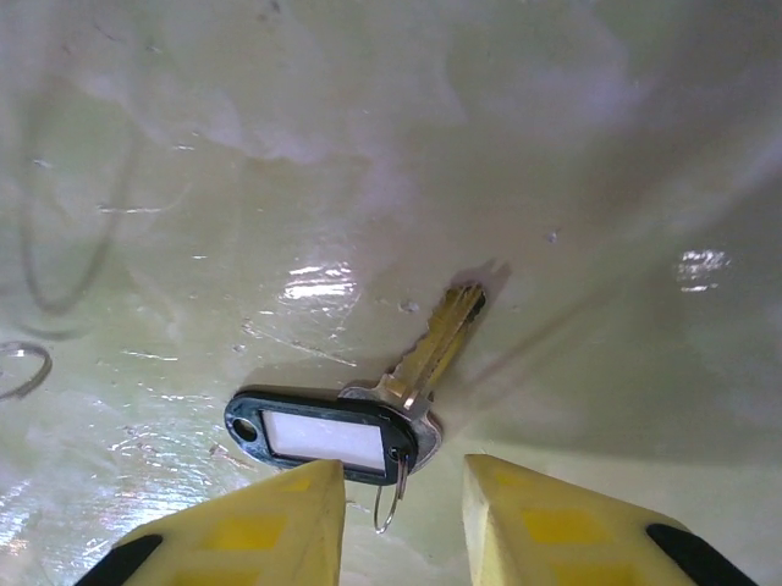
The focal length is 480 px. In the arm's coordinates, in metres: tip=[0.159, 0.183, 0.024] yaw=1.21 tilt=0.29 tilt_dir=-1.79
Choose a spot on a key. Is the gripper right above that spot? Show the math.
Key: at (439, 341)
Spot straight below the gripper: (418, 436)
Error right in the picture ≈ 0.003 m
Error up in the picture ≈ 0.025 m
Picture right, in the arm's axes = (cos(yaw), sin(yaw)) = (cos(1.21), sin(1.21)) = (0.353, 0.936)
Picture up, in the arm's axes = (-sin(yaw), cos(yaw)) = (-0.936, 0.353)
Move = error right × picture right + error up × picture up = 0.003 × (0.353, 0.936) + 0.025 × (-0.936, 0.353) = (-0.022, 0.012) m
Target = tip + move = (0.159, 0.183) + (-0.022, 0.012) = (0.137, 0.195) m
Distance to move = √((-0.022)² + 0.012²) = 0.025 m
Lined up (within 0.02 m)? 0.025 ≥ 0.02, so no
